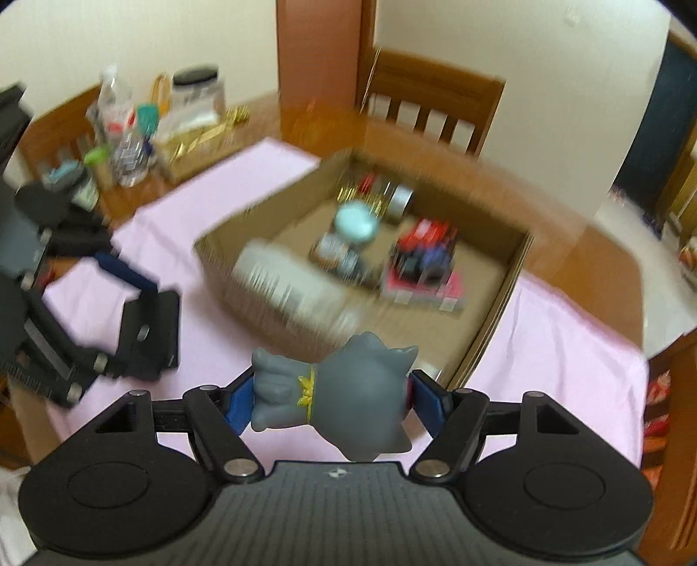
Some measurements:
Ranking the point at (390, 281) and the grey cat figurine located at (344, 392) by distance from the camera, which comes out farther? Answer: point at (390, 281)
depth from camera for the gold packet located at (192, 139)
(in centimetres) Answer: 44.0
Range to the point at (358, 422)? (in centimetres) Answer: 12.2
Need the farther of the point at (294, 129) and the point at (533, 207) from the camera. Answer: point at (294, 129)
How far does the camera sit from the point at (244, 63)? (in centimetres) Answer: 115.6
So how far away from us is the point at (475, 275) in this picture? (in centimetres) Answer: 34.2
